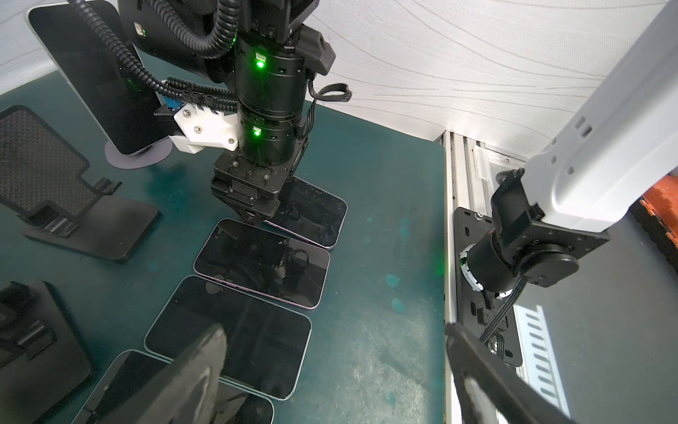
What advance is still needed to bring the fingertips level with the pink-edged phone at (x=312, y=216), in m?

0.230

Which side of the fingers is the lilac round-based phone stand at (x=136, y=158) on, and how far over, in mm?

left by 280

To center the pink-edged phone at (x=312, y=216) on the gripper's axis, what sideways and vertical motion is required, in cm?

left by 2.7, down by 7.8

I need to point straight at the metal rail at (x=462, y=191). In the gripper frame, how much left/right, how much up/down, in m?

right by 0.231, down by 0.083

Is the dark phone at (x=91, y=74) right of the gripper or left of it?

left

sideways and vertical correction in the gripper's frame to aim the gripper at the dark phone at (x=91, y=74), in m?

left by 0.250, up by 0.090

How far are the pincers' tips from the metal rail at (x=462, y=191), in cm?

40.2

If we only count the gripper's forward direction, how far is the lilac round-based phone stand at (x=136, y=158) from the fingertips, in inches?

10.7

